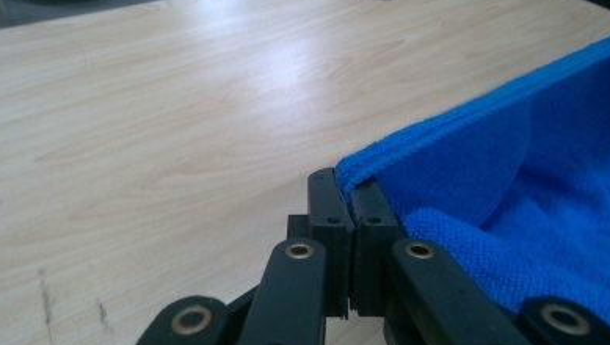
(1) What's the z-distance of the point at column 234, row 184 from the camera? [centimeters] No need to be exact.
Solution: Approx. 21 centimeters.
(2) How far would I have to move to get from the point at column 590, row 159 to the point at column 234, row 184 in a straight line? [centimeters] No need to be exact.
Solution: Approx. 23 centimeters.
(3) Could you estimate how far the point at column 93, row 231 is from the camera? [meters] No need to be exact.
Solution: Approx. 0.18 meters.
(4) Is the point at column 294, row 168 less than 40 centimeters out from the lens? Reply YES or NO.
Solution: YES.
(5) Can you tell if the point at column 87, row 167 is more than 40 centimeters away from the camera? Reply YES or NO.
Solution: NO.
